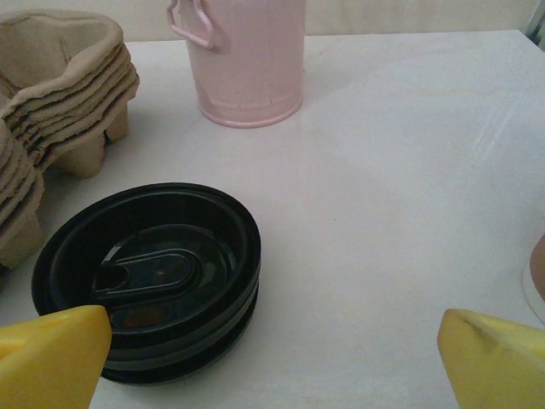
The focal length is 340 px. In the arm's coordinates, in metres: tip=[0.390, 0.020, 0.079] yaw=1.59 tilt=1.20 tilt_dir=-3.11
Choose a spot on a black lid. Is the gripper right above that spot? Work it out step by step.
Black lid: pixel (165, 255)
Where the gripper would land: (278, 386)
Gap right in the image: about -0.053 m
Gap up in the image: about 0.050 m
Image right, in the arm's axes = (cos(yaw), sin(yaw)) = (cos(1.59), sin(1.59)) = (-0.019, 1.000)
Image up, in the arm's axes = (-sin(yaw), cos(yaw)) = (-1.000, -0.019)
Move = gap right * image right + gap up * image up = -0.053 * (-0.019, 1.000) + 0.050 * (-1.000, -0.019) = (-0.049, -0.054) m
Goal = tip + move = (0.390, 0.020) + (-0.049, -0.054) = (0.341, -0.034) m
Length of the move = sqrt((-0.049)^2 + (-0.054)^2) = 0.073 m
Lined up (within 0.02 m)? 0.073 >= 0.02, so no
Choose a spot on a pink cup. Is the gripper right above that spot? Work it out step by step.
Pink cup: pixel (247, 43)
Where the gripper would land: (278, 386)
Gap right in the image: about -0.018 m
Gap up in the image: about 0.185 m
Image right, in the arm's axes = (cos(yaw), sin(yaw)) = (cos(1.59), sin(1.59)) = (-0.019, 1.000)
Image up, in the arm's axes = (-sin(yaw), cos(yaw)) = (-1.000, -0.019)
Move = gap right * image right + gap up * image up = -0.018 * (-0.019, 1.000) + 0.185 * (-1.000, -0.019) = (-0.185, -0.022) m
Goal = tip + move = (0.390, 0.020) + (-0.185, -0.022) = (0.205, -0.002) m
Length of the move = sqrt((-0.185)^2 + (-0.022)^2) = 0.186 m
Lined up (within 0.02 m)? 0.186 >= 0.02, so no
